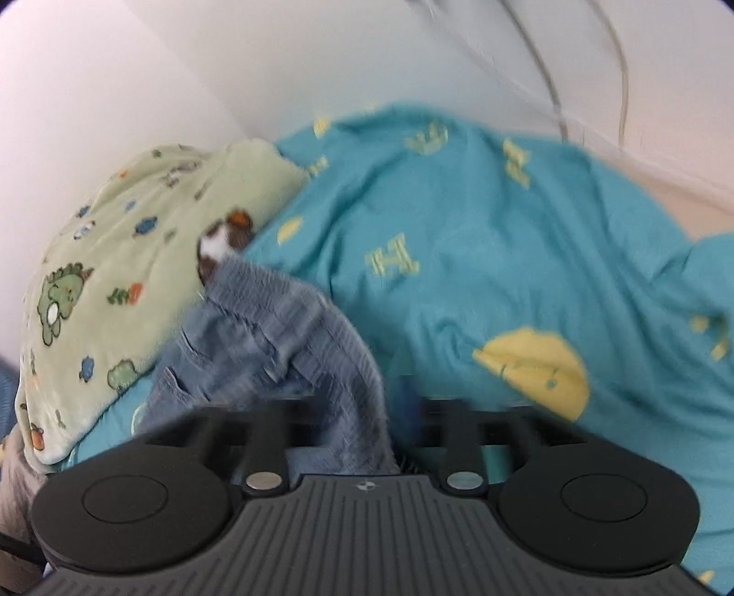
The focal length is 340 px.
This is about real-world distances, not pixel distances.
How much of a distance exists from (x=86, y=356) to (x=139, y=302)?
0.159 meters

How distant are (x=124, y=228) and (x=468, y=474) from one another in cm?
71.0

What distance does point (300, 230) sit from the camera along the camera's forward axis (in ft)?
1.145

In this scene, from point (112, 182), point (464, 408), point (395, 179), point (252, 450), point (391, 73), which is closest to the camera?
point (252, 450)

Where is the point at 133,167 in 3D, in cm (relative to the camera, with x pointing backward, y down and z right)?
(-75.6, -38.0, -67.2)

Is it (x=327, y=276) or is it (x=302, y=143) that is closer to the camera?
(x=327, y=276)

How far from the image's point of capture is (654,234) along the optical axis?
0.149 meters

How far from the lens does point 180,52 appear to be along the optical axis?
71.5 centimetres

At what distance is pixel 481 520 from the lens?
0.045m

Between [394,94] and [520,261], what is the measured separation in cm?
36.7

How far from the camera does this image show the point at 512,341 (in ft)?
0.584

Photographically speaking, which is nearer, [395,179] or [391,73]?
[395,179]

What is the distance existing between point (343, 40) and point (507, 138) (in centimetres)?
30.4

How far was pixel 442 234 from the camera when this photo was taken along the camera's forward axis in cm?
25.1

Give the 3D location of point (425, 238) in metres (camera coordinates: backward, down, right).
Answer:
(-0.276, -0.051, 0.047)

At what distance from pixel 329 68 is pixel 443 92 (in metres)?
0.220

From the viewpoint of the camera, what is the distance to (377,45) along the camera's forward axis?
0.365 meters

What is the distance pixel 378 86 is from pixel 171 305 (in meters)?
0.433

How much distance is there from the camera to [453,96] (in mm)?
366

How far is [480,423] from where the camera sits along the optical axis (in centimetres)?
7.9

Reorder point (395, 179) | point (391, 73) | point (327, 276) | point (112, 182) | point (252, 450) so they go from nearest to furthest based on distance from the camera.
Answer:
point (252, 450)
point (327, 276)
point (395, 179)
point (391, 73)
point (112, 182)

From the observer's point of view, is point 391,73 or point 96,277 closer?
point 391,73

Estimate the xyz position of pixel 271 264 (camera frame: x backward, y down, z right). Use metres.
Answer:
(-0.349, -0.037, -0.101)
